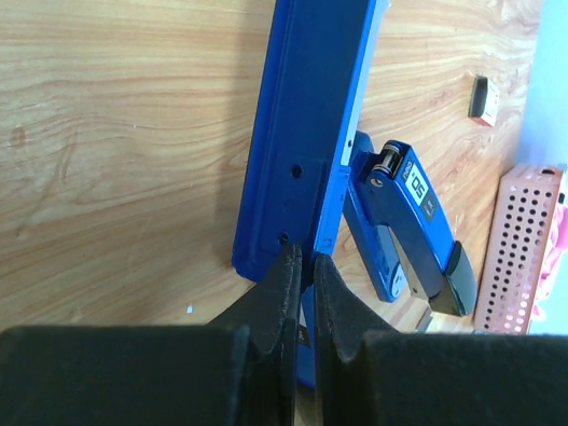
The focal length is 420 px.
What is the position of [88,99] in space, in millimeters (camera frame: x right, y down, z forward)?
(-47, -27, 103)

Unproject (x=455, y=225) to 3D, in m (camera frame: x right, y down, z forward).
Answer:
(0.188, 0.014, 0.452)

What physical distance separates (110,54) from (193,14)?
0.098 ft

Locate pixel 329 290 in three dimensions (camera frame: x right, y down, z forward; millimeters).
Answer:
(11, 19, 102)

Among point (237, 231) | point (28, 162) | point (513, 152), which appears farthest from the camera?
point (513, 152)

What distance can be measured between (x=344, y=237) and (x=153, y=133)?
0.140 meters

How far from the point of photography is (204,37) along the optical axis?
127 millimetres

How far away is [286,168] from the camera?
0.147m

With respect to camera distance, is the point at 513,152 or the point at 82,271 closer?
the point at 82,271

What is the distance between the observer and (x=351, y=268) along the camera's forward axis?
0.828 feet

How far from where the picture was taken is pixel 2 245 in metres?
0.096

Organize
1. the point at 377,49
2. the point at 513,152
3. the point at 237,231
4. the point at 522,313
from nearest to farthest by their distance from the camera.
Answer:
the point at 237,231
the point at 377,49
the point at 522,313
the point at 513,152

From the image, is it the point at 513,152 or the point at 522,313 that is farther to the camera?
the point at 513,152

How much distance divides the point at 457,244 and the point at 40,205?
0.211 m

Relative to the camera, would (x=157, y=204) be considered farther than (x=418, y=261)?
No

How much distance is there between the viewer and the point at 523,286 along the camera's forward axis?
2.106 ft

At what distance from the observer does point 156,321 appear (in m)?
0.137

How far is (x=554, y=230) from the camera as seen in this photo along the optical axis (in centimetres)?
66.5

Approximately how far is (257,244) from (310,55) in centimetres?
6.9

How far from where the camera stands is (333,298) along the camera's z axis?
9.7 cm

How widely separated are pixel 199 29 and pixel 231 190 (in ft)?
0.176

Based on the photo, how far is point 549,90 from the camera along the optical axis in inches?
29.13

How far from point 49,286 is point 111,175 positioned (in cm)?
3.1
